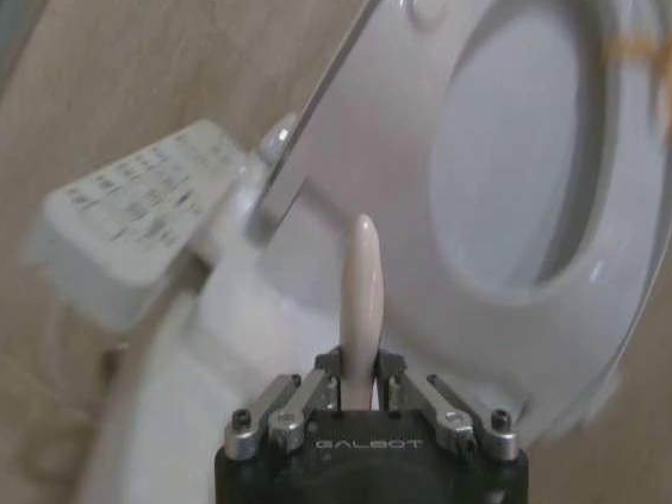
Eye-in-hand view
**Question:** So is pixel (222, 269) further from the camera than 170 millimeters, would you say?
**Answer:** yes

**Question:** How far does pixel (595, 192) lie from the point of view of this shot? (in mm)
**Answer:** Maybe 422 millimeters.

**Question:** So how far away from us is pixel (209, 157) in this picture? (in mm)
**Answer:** About 391 millimeters from the camera.

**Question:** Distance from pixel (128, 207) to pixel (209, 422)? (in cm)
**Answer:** Roughly 13.3 centimeters.

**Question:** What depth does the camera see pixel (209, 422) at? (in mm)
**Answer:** Pixel (209, 422) sits about 297 millimeters away.

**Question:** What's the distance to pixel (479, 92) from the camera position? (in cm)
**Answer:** Roughly 43.1 centimeters.

